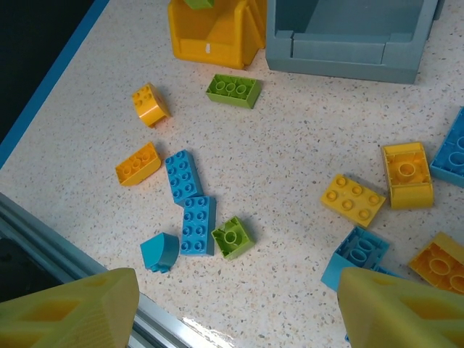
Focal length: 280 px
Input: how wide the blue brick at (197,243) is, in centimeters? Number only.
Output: 3.6
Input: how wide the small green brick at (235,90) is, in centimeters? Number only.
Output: 3.5
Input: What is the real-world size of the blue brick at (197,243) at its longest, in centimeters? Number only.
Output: 6.3
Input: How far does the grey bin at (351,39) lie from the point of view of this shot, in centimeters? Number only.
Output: 27.2
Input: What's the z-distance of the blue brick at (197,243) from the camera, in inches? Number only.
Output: 11.7
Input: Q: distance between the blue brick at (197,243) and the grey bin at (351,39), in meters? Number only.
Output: 0.255
